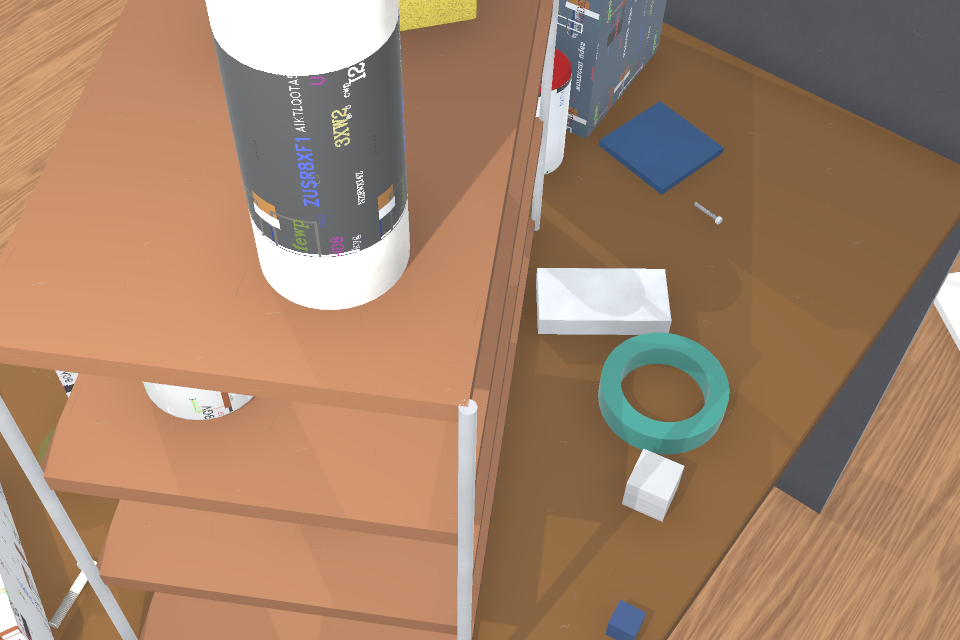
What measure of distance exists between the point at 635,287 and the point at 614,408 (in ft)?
0.440

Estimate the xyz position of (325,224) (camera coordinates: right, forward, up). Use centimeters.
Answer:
(-6.9, 52.9, 4.3)

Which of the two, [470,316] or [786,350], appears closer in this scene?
[470,316]

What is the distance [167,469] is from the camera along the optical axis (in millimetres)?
673

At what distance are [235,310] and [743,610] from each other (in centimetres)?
128.1

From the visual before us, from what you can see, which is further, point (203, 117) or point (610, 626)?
point (610, 626)

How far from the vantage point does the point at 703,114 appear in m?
1.250

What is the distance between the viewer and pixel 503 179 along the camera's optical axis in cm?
63.3

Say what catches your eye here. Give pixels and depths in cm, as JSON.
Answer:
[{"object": "cube", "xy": [652, 484], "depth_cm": 94.5}, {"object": "block", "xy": [625, 622], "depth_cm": 89.0}]

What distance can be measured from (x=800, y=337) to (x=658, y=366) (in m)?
0.136

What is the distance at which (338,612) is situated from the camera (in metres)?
0.767

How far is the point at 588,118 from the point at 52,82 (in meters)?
1.477

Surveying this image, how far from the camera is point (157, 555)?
0.782 meters

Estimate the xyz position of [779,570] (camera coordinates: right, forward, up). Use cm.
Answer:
(43.5, 172.2, -36.3)

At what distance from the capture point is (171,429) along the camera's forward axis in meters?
0.689

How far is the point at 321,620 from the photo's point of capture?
0.894 meters

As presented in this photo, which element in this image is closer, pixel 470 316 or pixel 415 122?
pixel 470 316

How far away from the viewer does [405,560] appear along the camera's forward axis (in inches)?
30.84
